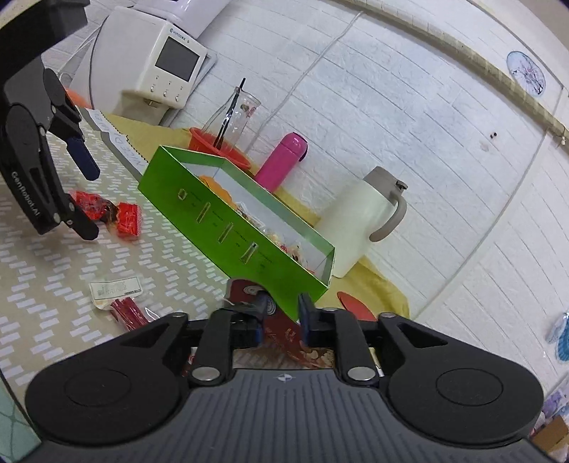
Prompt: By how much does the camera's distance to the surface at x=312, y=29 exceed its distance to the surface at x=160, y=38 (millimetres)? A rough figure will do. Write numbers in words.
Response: one hundred twenty millimetres

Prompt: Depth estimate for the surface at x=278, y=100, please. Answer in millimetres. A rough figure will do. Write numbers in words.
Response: six hundred eighty-nine millimetres

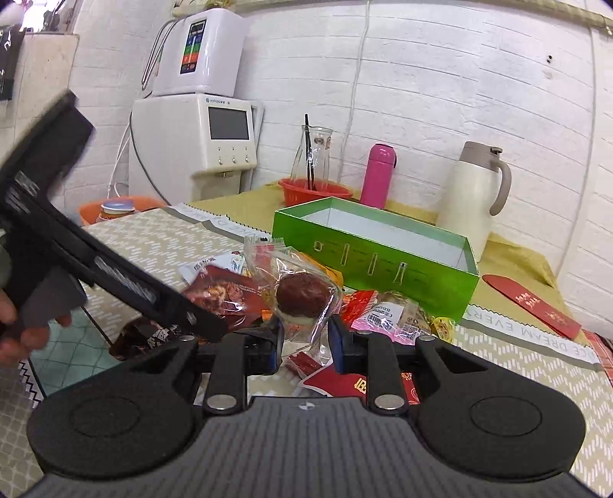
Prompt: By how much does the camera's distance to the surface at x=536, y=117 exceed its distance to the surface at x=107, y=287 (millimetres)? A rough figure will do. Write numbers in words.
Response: three hundred sixty-five millimetres

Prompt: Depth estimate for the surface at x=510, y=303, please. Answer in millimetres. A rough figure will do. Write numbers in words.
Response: three hundred ninety-seven millimetres

